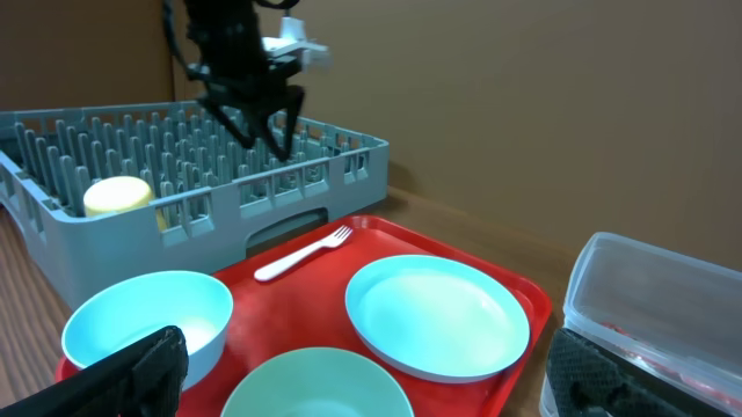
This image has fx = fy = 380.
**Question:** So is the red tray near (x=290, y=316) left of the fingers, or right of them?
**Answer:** Going by the photo, left.

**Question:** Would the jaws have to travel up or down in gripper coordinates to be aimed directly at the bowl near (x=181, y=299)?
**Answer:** In the gripper's frame, the vertical direction toward the bowl near (x=181, y=299) is down.

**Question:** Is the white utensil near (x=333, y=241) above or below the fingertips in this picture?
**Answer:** The white utensil near (x=333, y=241) appears above the fingertips in the picture.

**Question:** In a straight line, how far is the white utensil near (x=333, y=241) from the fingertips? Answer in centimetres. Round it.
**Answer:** Looks like 41 cm.

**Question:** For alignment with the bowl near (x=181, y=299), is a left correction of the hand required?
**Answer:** yes

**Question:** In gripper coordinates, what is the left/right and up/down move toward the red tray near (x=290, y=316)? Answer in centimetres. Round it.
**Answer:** It's 8 cm left and 18 cm down in the gripper's frame.

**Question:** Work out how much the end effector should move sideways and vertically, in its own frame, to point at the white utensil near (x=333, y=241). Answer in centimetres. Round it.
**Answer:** Go 5 cm left and 18 cm down.

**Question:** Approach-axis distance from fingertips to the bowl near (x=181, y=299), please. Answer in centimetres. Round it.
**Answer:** About 21 cm along the axis.

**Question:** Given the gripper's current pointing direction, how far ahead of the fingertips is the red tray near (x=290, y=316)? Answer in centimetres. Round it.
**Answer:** About 22 cm, forward only.

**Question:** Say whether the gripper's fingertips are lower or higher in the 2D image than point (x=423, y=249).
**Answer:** In the 2D image, the gripper's fingertips appear lower than point (x=423, y=249).

